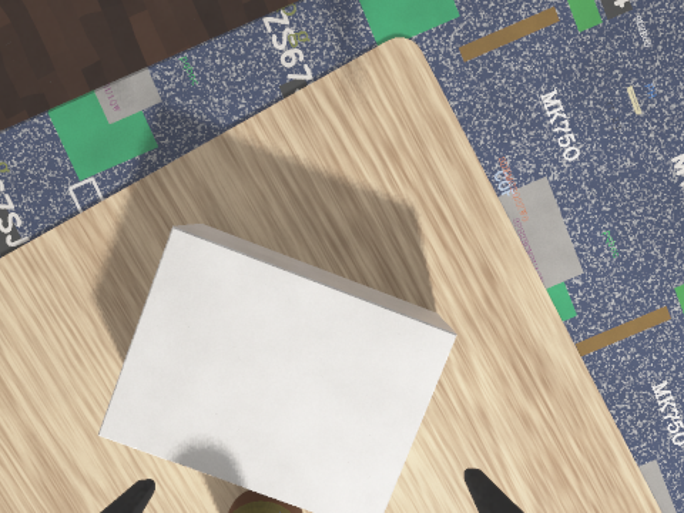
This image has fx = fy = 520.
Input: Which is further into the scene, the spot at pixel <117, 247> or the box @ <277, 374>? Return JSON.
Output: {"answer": "spot at pixel <117, 247>"}
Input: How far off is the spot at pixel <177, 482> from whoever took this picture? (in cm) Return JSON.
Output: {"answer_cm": 28.5}
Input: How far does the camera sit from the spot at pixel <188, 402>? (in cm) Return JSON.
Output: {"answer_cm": 23.1}
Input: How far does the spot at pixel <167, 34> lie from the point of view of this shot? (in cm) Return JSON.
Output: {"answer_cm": 95.1}
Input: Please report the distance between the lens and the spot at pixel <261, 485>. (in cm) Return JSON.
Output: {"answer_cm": 23.5}
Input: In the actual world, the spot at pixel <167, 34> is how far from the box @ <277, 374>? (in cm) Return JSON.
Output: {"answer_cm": 89.9}
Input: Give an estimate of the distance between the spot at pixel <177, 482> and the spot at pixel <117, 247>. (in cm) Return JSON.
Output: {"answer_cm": 13.1}
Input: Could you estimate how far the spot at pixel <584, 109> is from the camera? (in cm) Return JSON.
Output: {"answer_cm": 27.1}
